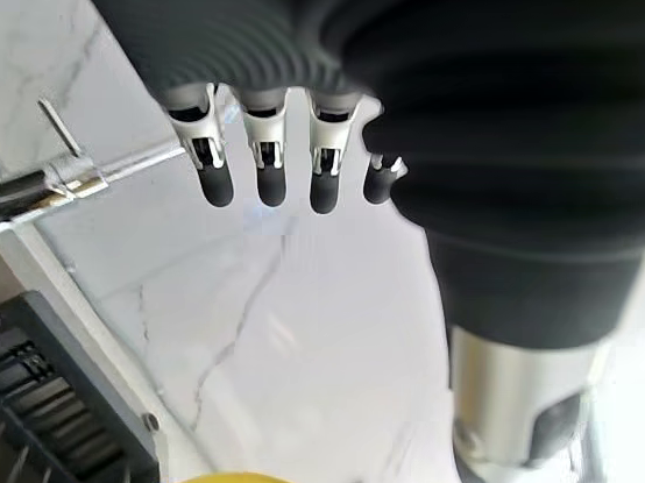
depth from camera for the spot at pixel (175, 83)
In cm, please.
8.7 centimetres
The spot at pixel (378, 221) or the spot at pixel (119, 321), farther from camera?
The spot at pixel (378, 221)
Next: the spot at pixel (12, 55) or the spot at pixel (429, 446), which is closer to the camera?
The spot at pixel (12, 55)
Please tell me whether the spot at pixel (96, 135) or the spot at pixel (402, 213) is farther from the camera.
The spot at pixel (96, 135)
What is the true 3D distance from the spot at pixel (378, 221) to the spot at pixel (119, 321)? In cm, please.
43.7 centimetres
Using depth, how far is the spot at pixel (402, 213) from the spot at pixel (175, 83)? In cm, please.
6.0 centimetres
